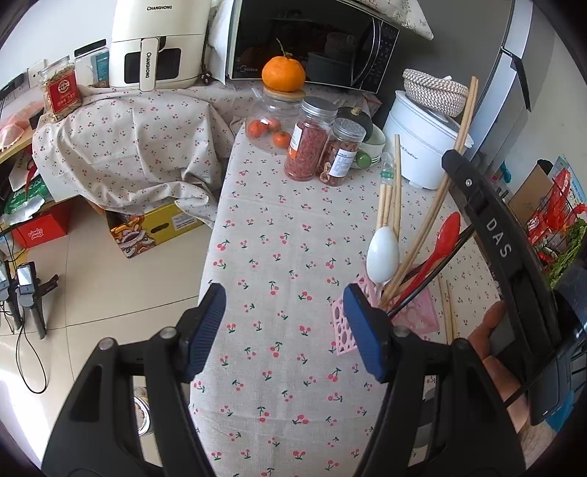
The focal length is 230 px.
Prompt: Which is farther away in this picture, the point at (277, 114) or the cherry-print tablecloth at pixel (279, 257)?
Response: the point at (277, 114)

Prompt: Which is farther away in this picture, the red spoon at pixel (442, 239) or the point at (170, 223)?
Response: the point at (170, 223)

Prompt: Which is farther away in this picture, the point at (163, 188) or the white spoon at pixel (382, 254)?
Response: the point at (163, 188)

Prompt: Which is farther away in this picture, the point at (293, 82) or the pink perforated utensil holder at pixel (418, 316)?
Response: the point at (293, 82)

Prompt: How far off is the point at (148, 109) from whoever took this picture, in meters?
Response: about 0.364m

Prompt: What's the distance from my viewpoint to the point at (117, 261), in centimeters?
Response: about 54.2cm

